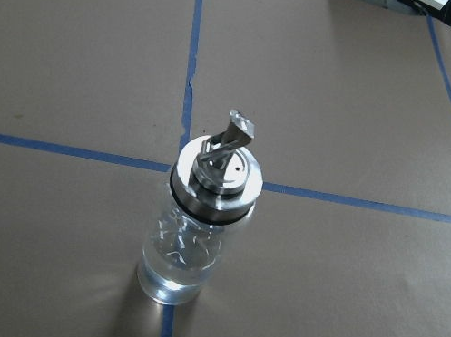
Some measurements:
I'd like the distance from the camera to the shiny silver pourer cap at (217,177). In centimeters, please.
23.1
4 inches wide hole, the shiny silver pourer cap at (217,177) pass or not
yes
